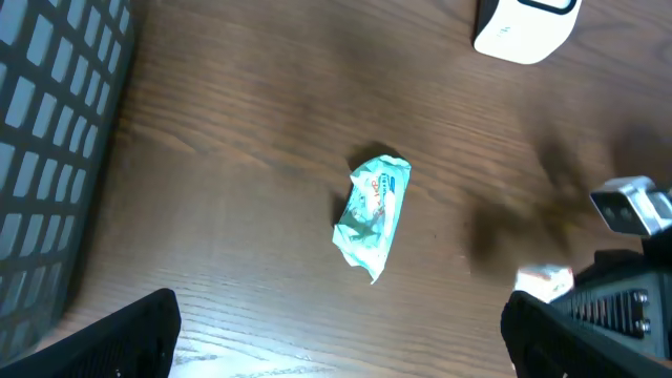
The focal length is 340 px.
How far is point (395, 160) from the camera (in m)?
0.341
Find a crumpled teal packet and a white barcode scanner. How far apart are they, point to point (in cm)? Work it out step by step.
Crumpled teal packet: at (370, 210), depth ≈ 32.7 cm
White barcode scanner: at (524, 25), depth ≈ 35.5 cm
Difference across the image ≈ 25.4 cm
Depth difference = 35.5 - 32.7 = 2.8 cm
Total distance = √(difference across the image² + depth difference²) = √(25.4² + 2.8²) = 25.6 cm
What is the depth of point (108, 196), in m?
0.316
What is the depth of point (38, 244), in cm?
22.3
